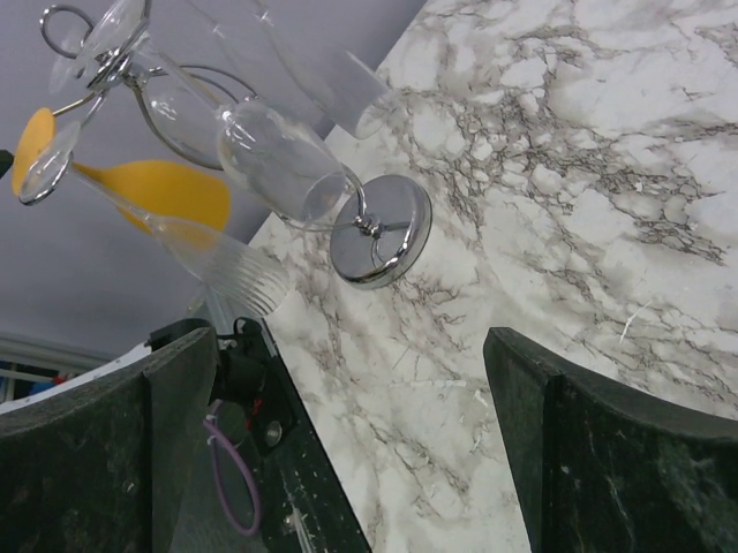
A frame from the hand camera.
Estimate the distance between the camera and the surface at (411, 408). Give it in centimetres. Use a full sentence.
The depth of the surface at (411, 408) is 44.4 cm.

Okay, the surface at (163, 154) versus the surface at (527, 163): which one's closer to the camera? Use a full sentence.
Of the surface at (163, 154) and the surface at (527, 163), the camera is closer to the surface at (527, 163).

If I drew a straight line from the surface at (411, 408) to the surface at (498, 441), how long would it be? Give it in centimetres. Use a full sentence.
The distance from the surface at (411, 408) to the surface at (498, 441) is 9.6 cm.

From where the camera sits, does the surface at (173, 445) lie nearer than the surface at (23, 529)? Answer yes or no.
No.

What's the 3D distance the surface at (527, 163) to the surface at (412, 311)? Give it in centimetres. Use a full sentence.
Taking depth into account, the surface at (527, 163) and the surface at (412, 311) are 19.1 cm apart.

